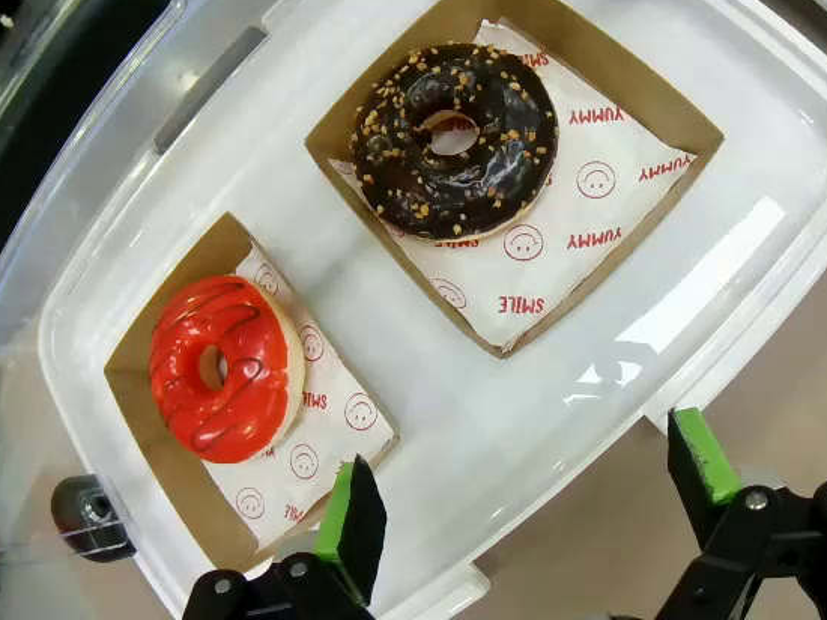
If I nudge the chocolate donut seen at 432,194 closer to the red-glazed donut seen at 232,423, which way does it travel in the photo, right or left?
A) left B) right
-> A)
Should a planner that only sees the left half of the picture be able to grasp the red-glazed donut seen at 232,423?
A) yes B) no
-> A)
